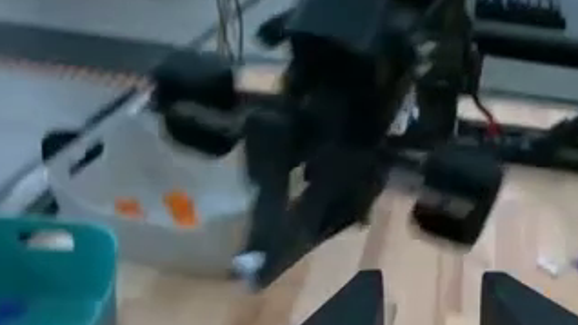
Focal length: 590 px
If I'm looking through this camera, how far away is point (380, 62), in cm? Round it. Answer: The camera is 27cm from point (380, 62).
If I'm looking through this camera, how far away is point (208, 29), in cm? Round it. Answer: Roughly 352cm.
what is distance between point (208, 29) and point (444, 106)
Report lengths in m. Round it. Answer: Roughly 2.95m in a straight line.
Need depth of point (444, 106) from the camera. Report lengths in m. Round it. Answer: 0.72m from the camera.
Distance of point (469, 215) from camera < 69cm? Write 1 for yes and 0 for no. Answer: 1
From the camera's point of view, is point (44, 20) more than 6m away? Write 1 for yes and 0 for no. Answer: 0
